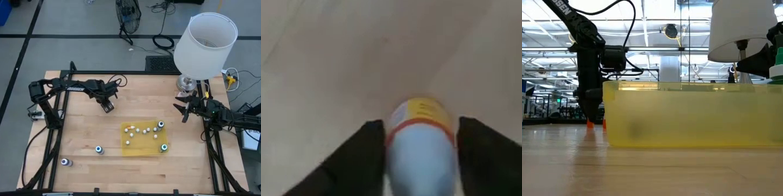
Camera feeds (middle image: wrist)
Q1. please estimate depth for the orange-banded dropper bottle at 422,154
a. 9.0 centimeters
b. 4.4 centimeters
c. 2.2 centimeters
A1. a

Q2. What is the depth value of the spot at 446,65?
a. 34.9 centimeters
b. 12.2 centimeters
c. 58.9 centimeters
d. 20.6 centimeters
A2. b

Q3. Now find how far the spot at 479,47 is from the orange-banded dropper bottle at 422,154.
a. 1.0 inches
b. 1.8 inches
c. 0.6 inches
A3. b

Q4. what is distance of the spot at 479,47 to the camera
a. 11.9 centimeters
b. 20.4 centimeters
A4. a

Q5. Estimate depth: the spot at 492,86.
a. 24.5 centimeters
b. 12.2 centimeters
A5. b

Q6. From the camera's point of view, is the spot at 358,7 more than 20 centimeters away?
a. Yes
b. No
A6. b

